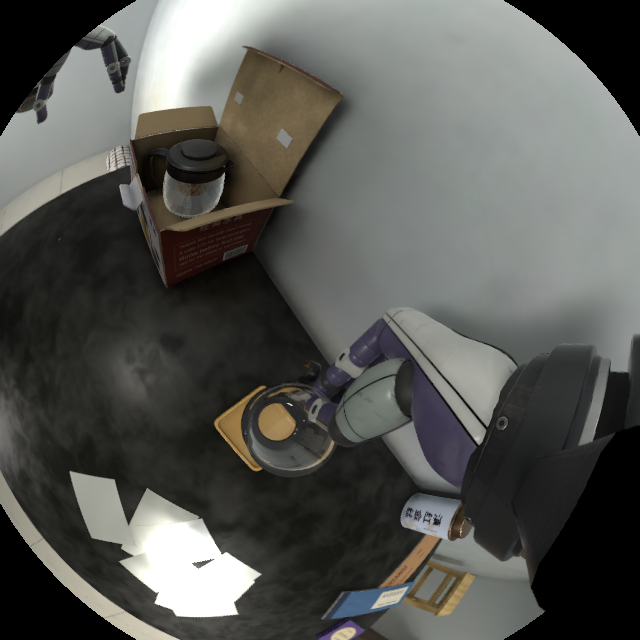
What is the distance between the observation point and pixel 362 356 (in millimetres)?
138

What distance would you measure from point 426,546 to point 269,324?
0.67m

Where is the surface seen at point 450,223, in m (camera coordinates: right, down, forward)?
(0.106, -0.078, 0.147)

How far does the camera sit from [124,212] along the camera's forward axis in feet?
0.77

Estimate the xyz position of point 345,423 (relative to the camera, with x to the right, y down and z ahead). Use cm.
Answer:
(1.2, 4.7, 9.3)

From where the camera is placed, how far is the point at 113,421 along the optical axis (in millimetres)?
164

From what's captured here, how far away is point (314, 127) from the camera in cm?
16.0

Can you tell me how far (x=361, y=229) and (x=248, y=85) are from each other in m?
0.26

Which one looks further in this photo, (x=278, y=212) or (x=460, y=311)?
(x=278, y=212)

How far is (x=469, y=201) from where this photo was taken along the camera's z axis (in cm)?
12.7

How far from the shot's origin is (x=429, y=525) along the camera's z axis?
0.25m

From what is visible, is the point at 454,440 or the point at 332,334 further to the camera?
the point at 332,334

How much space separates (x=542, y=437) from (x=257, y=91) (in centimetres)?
36.0

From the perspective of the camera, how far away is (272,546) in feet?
0.64

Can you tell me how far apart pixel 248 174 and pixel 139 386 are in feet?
1.03

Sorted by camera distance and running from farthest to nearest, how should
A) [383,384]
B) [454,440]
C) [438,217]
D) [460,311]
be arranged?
1. [460,311]
2. [438,217]
3. [383,384]
4. [454,440]

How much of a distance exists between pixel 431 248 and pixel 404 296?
0.06m

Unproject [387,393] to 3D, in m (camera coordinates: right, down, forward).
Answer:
(0.025, 0.027, 0.077)

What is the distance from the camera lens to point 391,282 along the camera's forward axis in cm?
21.5

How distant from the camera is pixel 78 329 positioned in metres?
0.17

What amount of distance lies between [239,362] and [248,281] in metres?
0.12

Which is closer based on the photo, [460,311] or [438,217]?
[438,217]

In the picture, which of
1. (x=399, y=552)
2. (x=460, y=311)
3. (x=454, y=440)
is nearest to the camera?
(x=454, y=440)
